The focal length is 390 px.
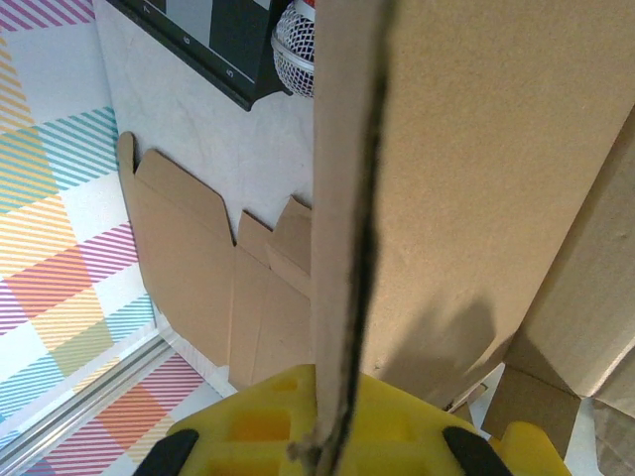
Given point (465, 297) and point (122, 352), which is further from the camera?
point (122, 352)

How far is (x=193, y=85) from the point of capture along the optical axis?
12.75 inches

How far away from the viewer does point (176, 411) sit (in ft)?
2.375

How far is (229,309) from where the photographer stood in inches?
19.19

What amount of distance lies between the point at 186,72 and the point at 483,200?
0.932 ft

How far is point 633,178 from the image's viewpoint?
16.7 cm

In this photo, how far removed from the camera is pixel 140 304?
68.5cm

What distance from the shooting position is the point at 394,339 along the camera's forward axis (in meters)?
0.135

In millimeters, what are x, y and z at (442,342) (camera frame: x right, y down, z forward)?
(57, 46, 172)

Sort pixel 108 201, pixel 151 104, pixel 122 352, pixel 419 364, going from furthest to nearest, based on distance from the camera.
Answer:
1. pixel 122 352
2. pixel 108 201
3. pixel 151 104
4. pixel 419 364

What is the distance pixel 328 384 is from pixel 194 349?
25.50 inches

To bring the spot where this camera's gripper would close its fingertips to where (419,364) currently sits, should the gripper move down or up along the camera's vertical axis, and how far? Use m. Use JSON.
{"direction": "down", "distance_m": 0.019}

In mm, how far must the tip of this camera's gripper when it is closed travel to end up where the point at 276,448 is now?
34

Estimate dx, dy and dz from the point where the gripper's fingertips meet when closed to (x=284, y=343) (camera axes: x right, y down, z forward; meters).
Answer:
(-0.034, 0.083, 0.350)

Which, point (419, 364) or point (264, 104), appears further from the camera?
point (264, 104)

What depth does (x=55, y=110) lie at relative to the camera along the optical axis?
392mm

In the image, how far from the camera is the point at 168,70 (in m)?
0.335

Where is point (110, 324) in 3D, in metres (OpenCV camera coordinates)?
(-0.341, 0.144, 0.654)

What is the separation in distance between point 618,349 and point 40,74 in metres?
0.497

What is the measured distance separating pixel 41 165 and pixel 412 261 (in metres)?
0.446

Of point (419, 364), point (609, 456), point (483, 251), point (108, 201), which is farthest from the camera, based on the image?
point (108, 201)

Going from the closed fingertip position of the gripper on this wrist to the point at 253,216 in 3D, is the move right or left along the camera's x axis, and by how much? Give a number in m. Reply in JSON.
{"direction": "left", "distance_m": 0.057}

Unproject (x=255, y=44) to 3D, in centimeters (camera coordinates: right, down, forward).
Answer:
(-3.1, -10.6, 21.1)

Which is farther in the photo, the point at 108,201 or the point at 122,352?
the point at 122,352

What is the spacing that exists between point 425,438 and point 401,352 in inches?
3.46

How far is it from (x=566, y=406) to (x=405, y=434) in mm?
236

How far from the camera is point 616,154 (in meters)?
0.167
